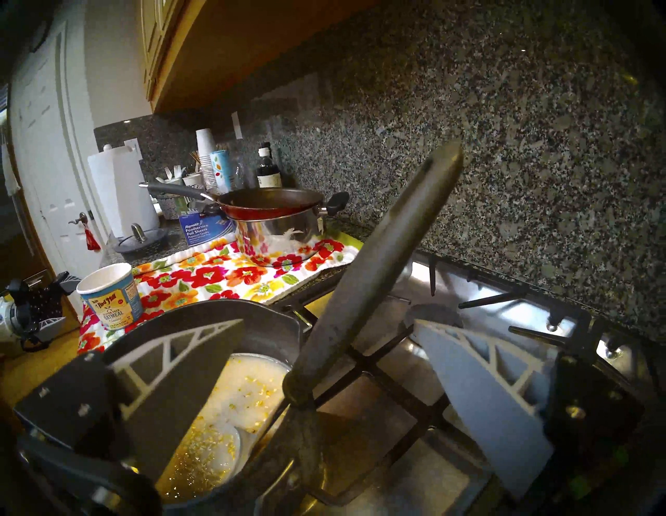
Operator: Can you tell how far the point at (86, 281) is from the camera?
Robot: 35.2 centimeters
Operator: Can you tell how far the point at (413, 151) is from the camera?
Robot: 44.4 centimeters
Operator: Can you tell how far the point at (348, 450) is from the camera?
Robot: 18.6 centimeters
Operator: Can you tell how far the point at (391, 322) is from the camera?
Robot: 30.9 centimeters
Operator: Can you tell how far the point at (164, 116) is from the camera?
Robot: 118.6 centimeters
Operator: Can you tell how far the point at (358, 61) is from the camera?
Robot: 45.7 centimeters
